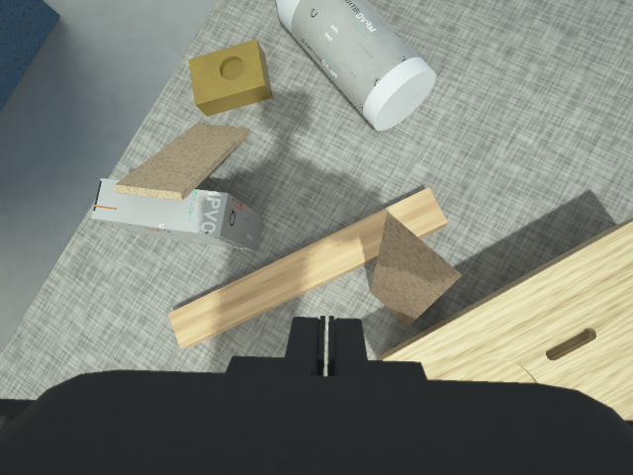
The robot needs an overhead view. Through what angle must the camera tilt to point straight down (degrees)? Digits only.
15
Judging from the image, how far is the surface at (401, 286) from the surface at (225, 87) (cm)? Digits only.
25
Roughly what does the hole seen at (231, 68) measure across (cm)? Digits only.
2
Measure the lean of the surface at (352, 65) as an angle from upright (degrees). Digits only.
54
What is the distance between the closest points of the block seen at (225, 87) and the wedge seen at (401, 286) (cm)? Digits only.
19
